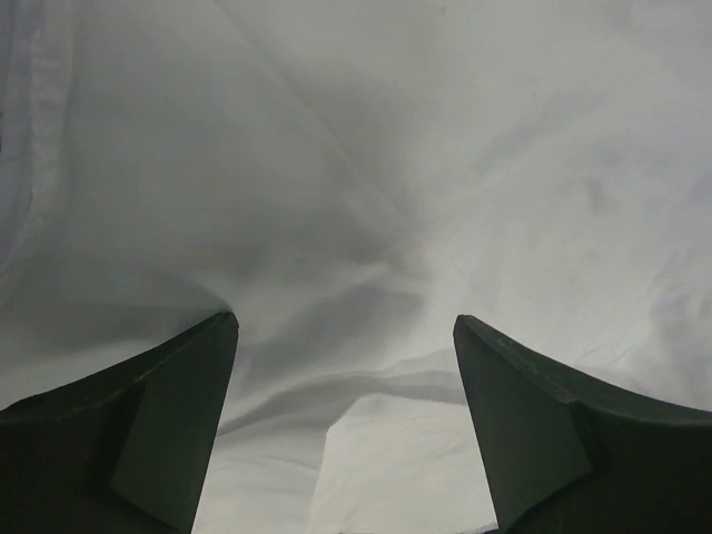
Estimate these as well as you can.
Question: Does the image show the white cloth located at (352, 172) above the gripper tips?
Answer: yes

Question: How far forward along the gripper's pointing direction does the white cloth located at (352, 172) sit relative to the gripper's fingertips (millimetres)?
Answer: 24 millimetres

